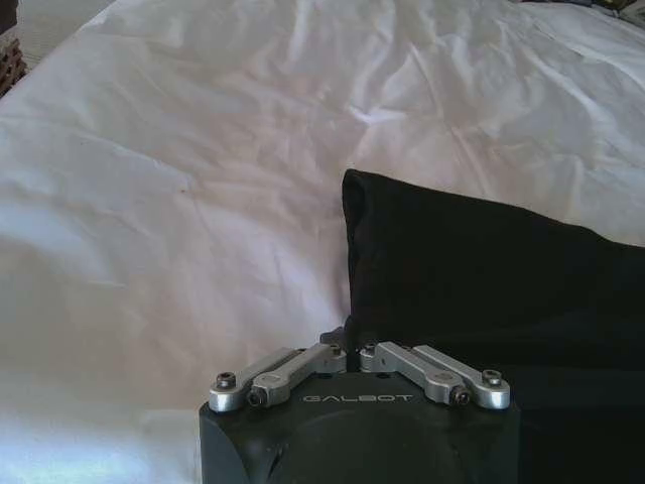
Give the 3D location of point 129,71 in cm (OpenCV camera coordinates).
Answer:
(-18.8, -16.9, 38.0)

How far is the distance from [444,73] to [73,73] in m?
0.549

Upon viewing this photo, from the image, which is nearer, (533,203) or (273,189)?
(273,189)

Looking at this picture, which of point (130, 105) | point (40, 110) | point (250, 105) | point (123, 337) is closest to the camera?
point (123, 337)

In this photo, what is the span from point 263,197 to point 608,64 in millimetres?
1061

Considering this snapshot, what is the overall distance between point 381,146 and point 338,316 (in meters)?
0.244

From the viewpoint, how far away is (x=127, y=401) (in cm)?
20.2

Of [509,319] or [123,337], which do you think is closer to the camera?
[123,337]

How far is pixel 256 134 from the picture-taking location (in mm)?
403

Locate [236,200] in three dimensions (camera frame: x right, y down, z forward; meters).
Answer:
(-0.072, -0.038, 0.326)

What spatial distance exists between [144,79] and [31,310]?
0.259 metres

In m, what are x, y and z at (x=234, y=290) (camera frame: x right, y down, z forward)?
(-0.061, 0.030, 0.269)

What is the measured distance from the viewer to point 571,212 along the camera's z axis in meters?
0.462

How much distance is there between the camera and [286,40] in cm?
60.5

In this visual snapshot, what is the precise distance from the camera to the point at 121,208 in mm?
280

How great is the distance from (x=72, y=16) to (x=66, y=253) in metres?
0.912

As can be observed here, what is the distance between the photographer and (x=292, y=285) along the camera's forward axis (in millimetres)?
286

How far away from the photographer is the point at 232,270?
0.279m

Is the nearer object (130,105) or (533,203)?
(130,105)

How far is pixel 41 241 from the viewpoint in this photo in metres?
0.240

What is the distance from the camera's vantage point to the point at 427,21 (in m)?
0.893

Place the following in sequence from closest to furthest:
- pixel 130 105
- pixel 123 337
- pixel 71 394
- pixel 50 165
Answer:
pixel 71 394
pixel 123 337
pixel 50 165
pixel 130 105
